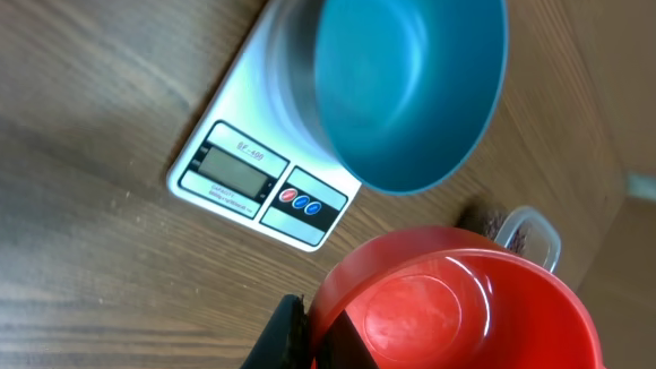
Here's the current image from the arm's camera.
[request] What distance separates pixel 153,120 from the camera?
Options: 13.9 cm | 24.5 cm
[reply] 24.5 cm
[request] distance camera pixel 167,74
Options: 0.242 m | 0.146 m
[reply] 0.242 m
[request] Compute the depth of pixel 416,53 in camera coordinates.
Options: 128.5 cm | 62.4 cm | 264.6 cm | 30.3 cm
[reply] 30.3 cm
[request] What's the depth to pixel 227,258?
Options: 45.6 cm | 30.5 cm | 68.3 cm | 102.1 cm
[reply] 30.5 cm
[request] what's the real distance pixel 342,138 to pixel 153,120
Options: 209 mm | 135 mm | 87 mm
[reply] 135 mm
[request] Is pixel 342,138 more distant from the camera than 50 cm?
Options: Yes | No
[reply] No
